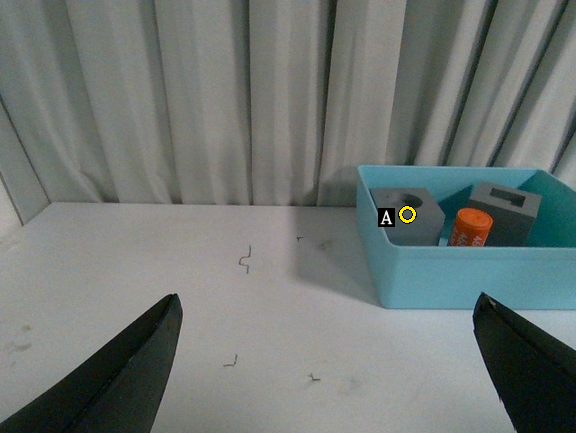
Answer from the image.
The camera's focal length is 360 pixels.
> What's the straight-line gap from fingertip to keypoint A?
about 0.424 m
